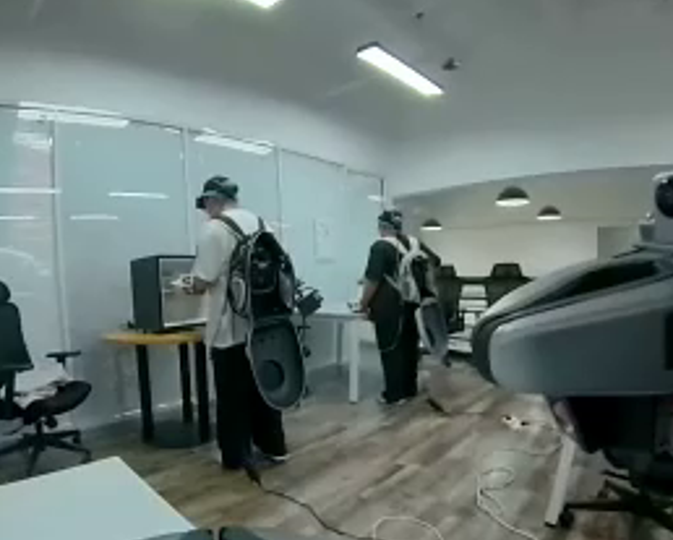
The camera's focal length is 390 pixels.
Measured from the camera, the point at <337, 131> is 4.8 metres away.
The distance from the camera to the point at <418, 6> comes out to 3.7 metres.
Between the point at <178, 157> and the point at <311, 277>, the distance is 1.9 metres.
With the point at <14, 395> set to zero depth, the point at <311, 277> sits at 2.8 metres.
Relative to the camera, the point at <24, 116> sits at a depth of 2.1 metres.
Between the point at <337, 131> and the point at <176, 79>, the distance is 2.2 metres.
